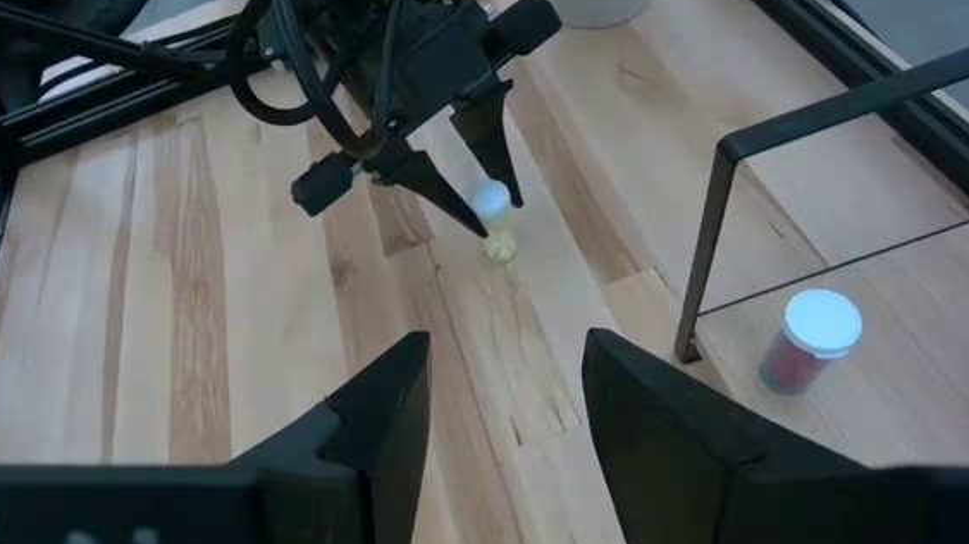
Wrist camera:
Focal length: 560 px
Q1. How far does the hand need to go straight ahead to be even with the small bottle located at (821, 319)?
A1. 100 mm from the fingertips.

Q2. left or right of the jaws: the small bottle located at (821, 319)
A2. Pretty sure it's right.

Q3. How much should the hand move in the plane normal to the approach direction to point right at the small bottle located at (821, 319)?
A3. Shift 132 mm right and 42 mm down.

